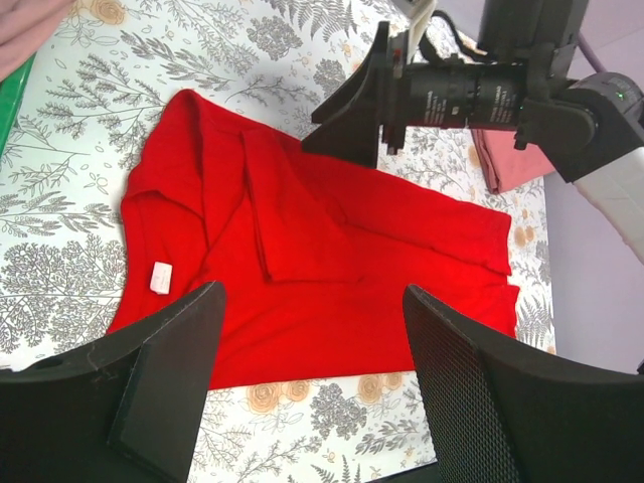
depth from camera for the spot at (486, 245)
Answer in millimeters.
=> The camera is 647mm from the spot at (486, 245).
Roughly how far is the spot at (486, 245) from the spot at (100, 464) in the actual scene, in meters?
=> 0.662m
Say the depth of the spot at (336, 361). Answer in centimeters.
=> Depth: 45.3cm.
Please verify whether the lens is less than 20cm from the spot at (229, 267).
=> No
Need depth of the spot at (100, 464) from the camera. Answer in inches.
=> 2.7in.
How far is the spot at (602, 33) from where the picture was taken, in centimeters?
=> The depth is 74.7cm.
